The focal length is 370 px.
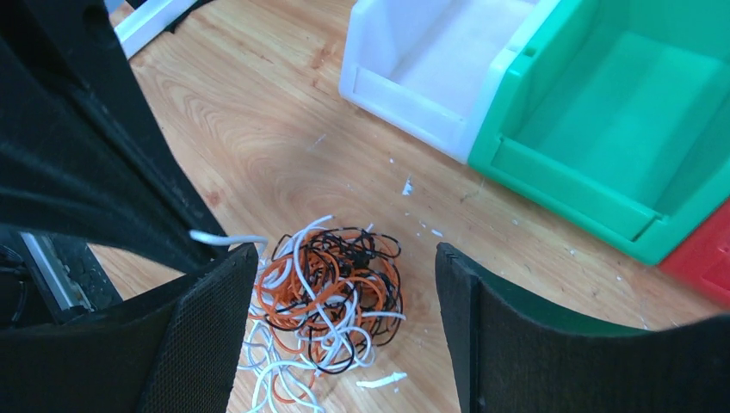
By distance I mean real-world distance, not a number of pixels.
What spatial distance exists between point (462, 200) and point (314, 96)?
16.9 cm

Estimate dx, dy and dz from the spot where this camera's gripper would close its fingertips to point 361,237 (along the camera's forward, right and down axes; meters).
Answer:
(0.128, 0.006, 0.005)

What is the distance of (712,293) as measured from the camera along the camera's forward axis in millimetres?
190

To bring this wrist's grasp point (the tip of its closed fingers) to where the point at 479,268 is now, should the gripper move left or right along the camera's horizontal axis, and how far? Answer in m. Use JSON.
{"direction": "right", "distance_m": 0.042}

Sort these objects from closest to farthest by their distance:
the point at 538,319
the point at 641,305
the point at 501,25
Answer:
1. the point at 538,319
2. the point at 641,305
3. the point at 501,25

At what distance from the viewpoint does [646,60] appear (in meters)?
0.273

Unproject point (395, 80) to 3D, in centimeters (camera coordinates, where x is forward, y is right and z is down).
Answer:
(32.4, 3.0, -10.9)

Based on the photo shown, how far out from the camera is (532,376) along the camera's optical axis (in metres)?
0.066

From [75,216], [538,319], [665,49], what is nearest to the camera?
[538,319]

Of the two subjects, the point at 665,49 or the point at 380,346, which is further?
the point at 665,49

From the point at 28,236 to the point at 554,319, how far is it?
470 mm

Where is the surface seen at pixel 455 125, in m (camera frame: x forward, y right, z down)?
(0.246, 0.063, -0.053)

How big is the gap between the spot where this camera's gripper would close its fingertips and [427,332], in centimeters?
12.7

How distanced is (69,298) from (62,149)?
1.095 ft

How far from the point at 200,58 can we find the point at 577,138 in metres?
0.381

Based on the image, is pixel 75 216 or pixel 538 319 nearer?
pixel 538 319

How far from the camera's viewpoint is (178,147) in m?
0.366

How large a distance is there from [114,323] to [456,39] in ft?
1.092

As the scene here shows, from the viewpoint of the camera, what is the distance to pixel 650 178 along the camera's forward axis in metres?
0.243

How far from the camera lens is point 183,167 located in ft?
1.163

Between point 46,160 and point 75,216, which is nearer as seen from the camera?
point 46,160

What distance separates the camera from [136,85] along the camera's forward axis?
3.95 inches

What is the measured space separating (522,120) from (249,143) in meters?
0.234

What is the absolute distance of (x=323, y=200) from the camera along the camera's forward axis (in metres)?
0.302

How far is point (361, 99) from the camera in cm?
28.8

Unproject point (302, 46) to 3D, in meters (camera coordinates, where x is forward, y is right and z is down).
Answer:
(0.373, -0.060, -0.160)

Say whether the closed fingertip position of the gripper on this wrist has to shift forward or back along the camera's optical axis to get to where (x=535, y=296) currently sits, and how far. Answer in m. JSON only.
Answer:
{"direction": "back", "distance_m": 0.056}
